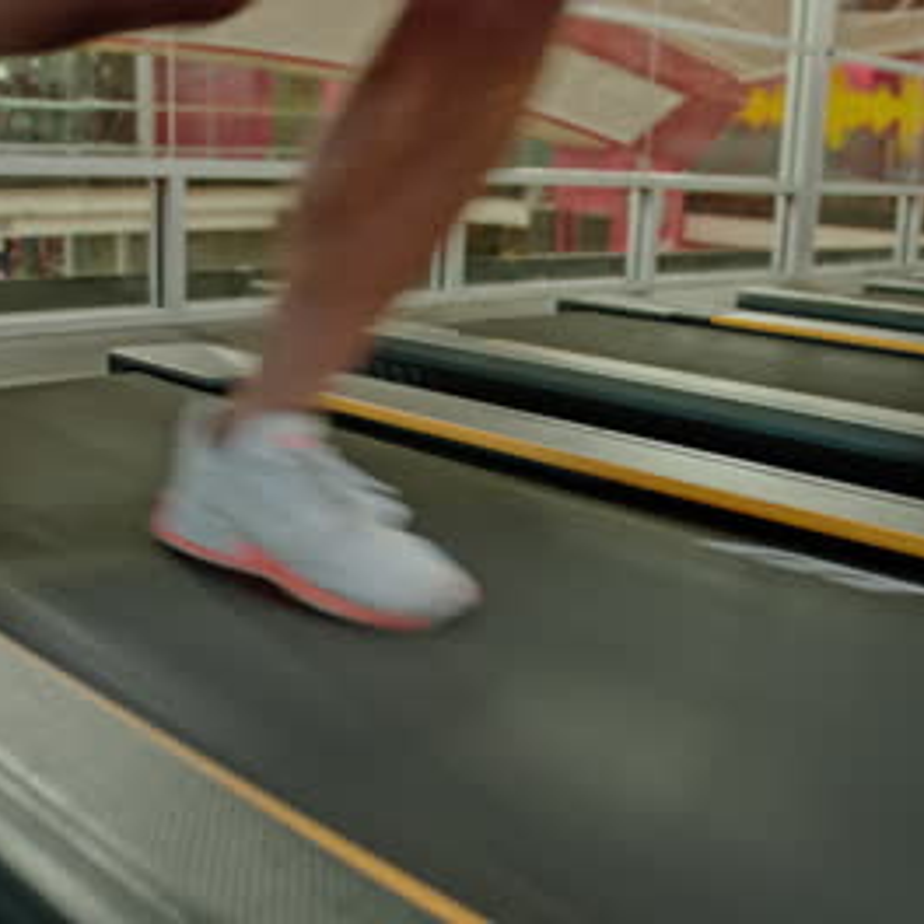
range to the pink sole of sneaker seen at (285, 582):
5 feet.
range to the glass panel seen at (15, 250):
13 feet.
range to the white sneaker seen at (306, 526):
5 feet.
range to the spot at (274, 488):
5 feet.
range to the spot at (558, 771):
4 feet.
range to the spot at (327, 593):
5 feet.
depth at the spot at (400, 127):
5 feet.
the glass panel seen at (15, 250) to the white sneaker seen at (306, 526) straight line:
8 feet.
